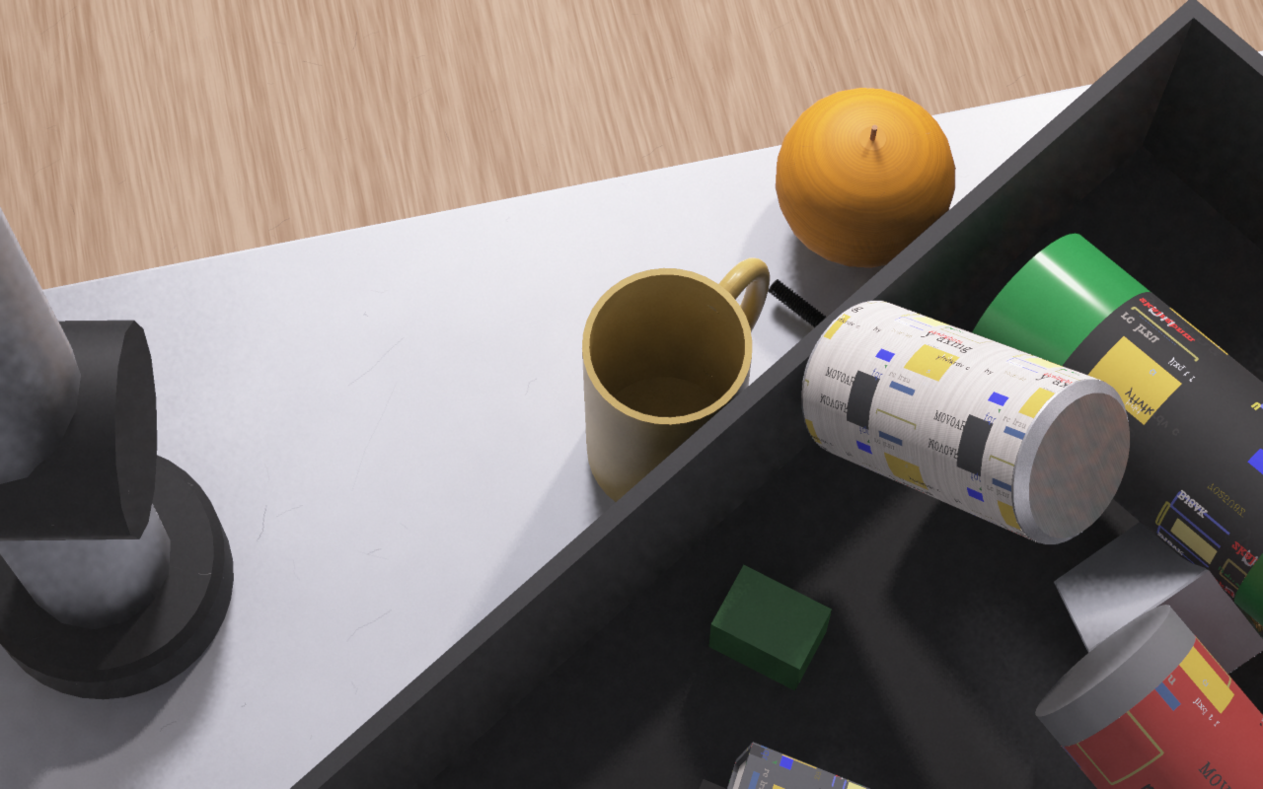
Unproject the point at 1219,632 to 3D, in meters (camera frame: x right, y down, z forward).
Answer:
(0.240, 0.097, 1.011)

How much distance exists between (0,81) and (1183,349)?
4.031 feet

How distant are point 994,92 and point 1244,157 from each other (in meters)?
0.863

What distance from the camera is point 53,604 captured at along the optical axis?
1028mm

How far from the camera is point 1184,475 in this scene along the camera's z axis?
3.245ft

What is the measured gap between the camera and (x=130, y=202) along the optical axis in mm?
1930

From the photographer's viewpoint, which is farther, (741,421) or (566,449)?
(566,449)

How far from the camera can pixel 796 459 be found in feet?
3.667

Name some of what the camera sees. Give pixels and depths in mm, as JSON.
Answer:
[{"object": "block", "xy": [769, 627], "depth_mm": 1053}, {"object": "can", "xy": [967, 420], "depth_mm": 939}]

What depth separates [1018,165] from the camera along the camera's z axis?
1043 mm

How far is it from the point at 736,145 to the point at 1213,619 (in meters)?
0.995

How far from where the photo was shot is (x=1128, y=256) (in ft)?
3.793

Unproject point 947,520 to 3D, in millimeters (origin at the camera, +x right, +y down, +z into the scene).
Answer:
(141, 56, 1107)

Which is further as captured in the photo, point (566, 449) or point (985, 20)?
point (985, 20)

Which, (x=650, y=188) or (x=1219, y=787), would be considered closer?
(x=1219, y=787)

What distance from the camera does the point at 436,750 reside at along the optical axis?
103.0cm

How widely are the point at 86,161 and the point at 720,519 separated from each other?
3.252 ft

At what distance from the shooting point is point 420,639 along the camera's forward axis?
108.9cm
